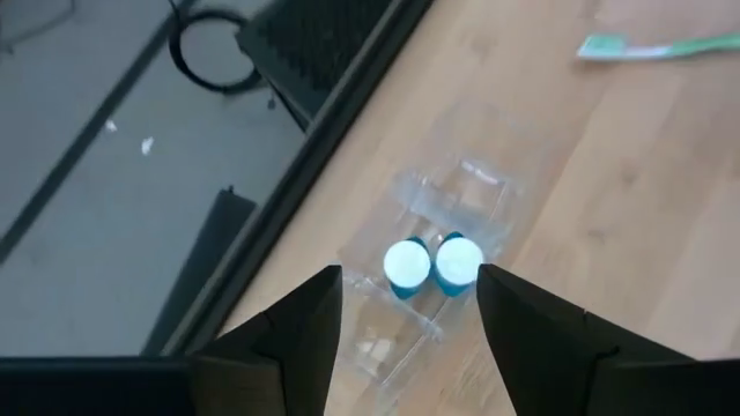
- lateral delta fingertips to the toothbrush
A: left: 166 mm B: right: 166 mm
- B
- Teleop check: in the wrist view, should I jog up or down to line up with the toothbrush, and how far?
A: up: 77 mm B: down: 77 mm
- A
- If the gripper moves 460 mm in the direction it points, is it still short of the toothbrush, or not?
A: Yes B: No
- B
